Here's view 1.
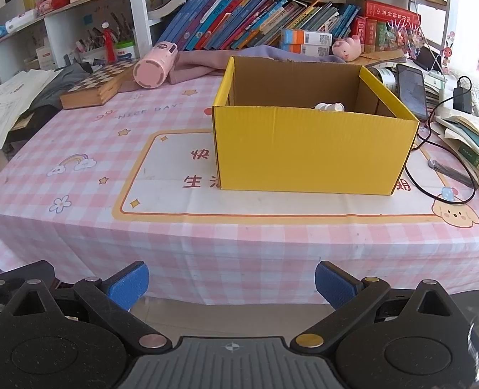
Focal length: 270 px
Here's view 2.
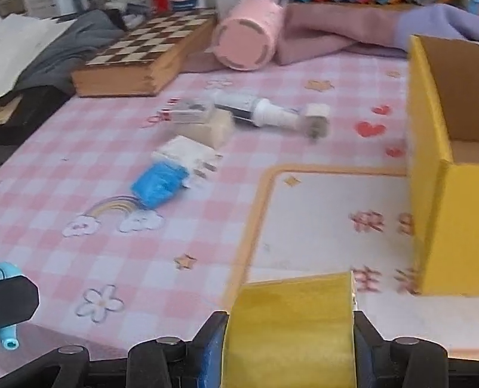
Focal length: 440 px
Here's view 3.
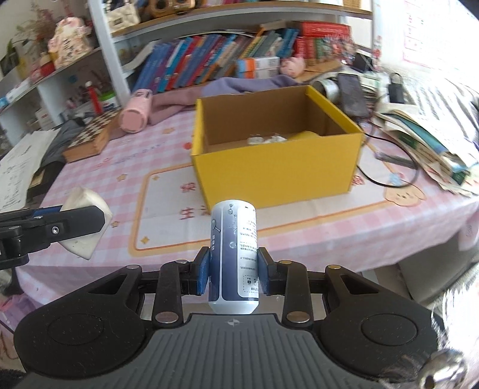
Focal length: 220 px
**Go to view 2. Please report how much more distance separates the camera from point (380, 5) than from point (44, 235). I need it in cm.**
32.1cm.

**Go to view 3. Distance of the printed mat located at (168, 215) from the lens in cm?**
37.4cm.

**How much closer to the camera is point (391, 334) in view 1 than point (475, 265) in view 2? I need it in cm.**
21.4cm.

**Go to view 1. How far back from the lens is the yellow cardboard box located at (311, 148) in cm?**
30.0cm.

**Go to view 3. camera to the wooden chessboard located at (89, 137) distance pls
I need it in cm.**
57.4cm.

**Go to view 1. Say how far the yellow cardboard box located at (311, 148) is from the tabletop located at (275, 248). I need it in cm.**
12.2cm.

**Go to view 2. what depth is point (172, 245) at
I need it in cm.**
38.2cm.

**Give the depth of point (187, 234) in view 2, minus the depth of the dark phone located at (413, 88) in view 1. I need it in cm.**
-11.9cm.

